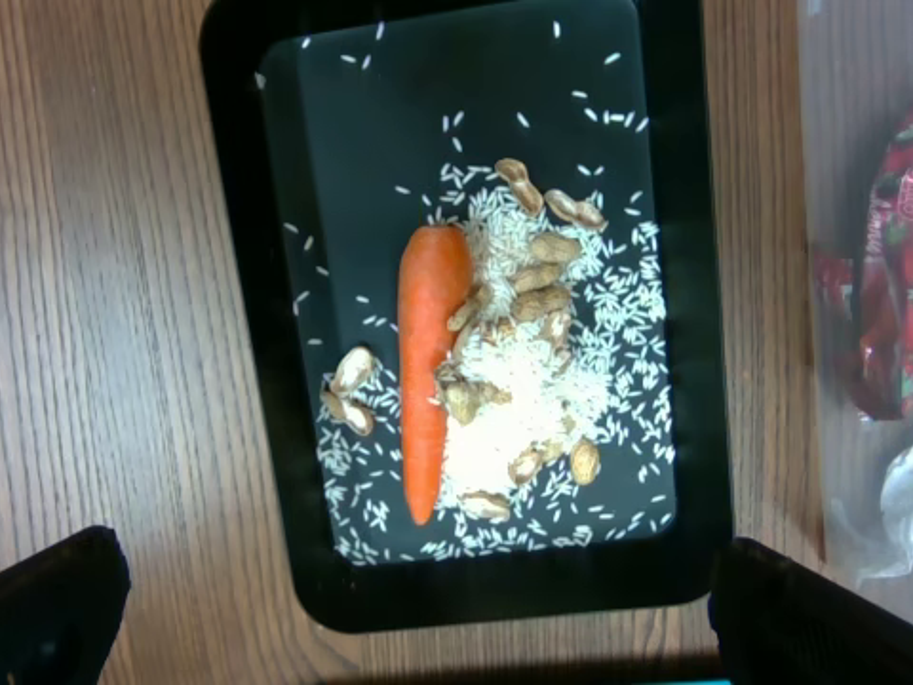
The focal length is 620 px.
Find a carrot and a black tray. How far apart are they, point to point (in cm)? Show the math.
Carrot: at (438, 263), depth: about 25.5 cm
Black tray: at (649, 571), depth: about 29.5 cm
Offset across the image: about 17.5 cm
Depth offset = 29.5 - 25.5 = 4.0 cm
Total distance = sqrt(offset across the image^2 + depth offset^2) = sqrt(17.5^2 + 4.0^2) = 18.0 cm
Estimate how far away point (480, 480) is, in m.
0.29
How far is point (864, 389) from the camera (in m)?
0.25
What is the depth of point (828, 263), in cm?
26.6
